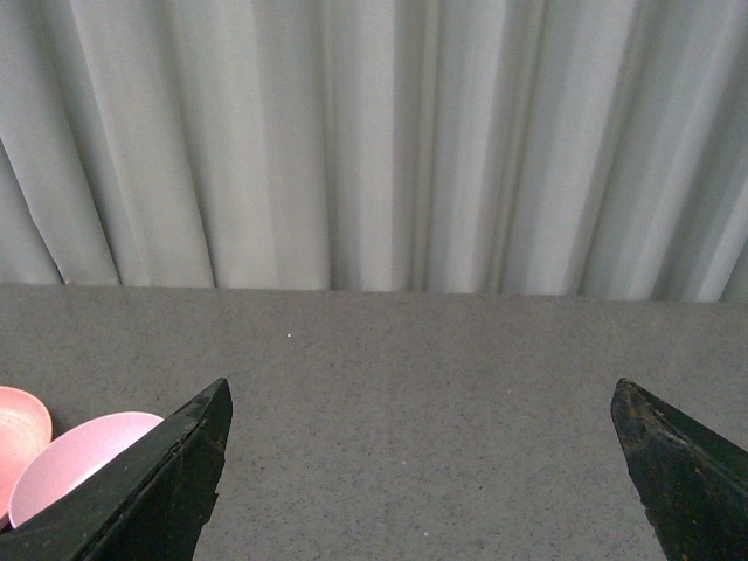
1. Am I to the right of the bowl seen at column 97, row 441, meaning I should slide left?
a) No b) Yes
b) Yes
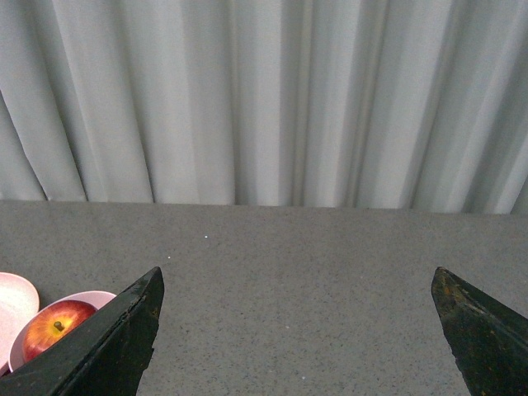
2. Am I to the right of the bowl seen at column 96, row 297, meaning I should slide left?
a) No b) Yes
b) Yes
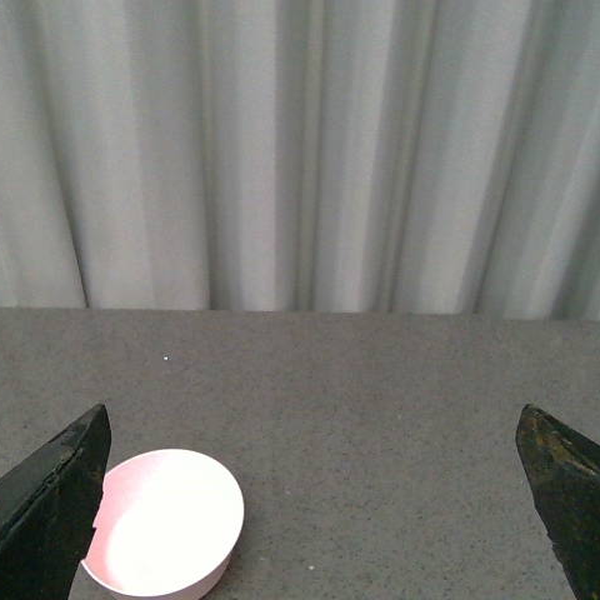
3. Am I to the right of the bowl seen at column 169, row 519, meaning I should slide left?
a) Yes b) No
a) Yes
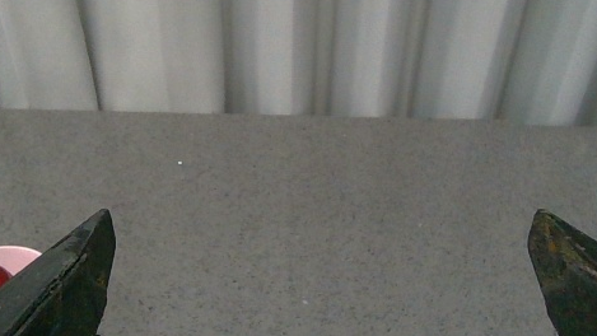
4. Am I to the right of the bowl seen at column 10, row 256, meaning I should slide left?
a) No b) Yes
b) Yes
